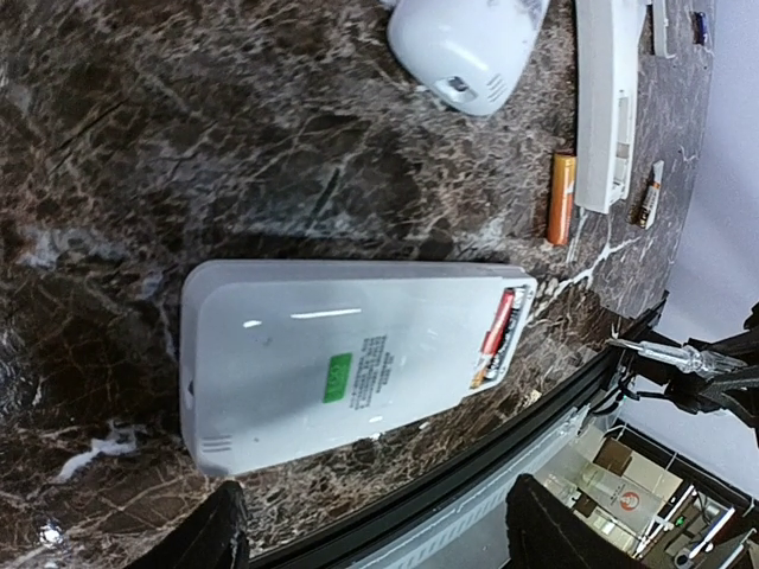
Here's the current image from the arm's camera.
Taken left-right from the claw, the orange battery seen at (565, 162) is located 8 centimeters to the right.
Counting only the direction the gripper points, the orange battery seen at (565, 162) is ahead of the jaw tips by 10 centimeters.
The lateral move that lines the hand up with the green sticker is 1 centimeter to the left.
